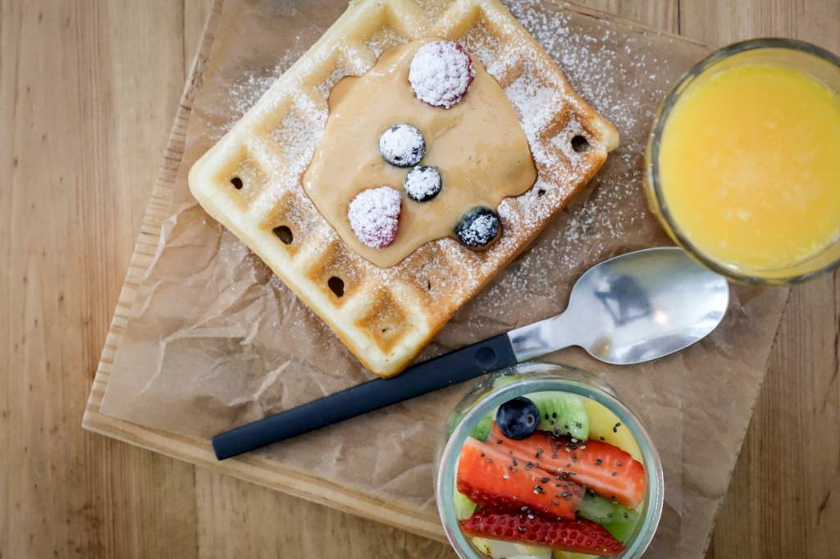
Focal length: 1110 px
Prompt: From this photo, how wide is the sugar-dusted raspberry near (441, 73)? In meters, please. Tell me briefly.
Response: The sugar-dusted raspberry near (441, 73) is approximately 0.023 meters in width.

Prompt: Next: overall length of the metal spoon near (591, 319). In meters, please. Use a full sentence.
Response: A ruler laid along the metal spoon near (591, 319) would read about 0.197 meters.

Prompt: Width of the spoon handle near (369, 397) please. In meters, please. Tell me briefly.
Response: The spoon handle near (369, 397) has a width of 0.010 meters.

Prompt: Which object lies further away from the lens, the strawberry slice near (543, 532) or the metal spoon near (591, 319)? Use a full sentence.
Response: Between the strawberry slice near (543, 532) and the metal spoon near (591, 319), the one lying at greater depth is the metal spoon.

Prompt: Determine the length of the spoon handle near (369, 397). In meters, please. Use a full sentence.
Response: The estimated length of the spoon handle near (369, 397) is 0.115 meters.

